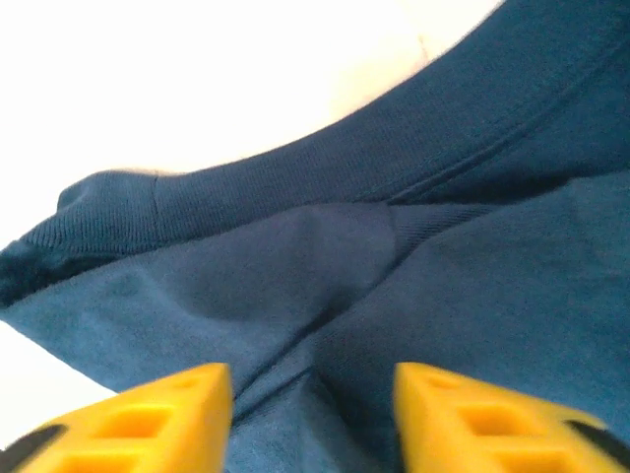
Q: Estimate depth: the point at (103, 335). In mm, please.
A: approx. 103 millimetres
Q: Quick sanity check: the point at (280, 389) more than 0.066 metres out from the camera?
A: yes
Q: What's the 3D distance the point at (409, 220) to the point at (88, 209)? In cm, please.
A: approx. 8.3 centimetres
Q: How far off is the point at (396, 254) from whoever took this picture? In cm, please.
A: approx. 9.1 centimetres
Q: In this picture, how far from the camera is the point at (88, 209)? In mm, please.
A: approx. 101 millimetres
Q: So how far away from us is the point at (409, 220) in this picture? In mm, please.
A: approx. 90 millimetres
